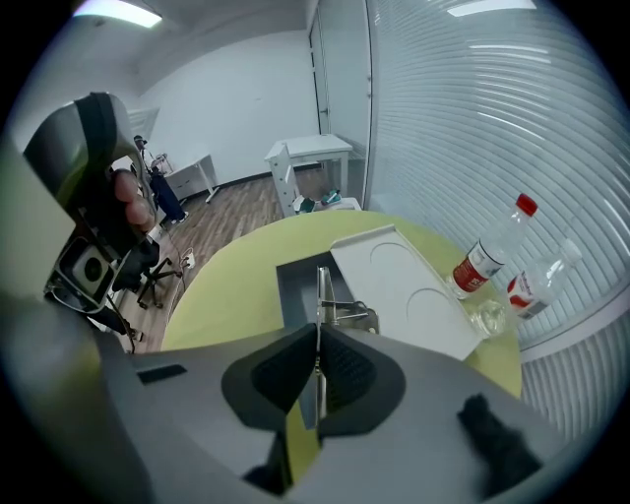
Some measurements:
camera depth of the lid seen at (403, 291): 20.0 cm.
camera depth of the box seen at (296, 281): 30.1 cm.
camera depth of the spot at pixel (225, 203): 228.0 cm.
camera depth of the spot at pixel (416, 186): 54.4 cm.
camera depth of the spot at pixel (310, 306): 26.7 cm.
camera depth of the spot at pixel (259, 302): 28.9 cm.
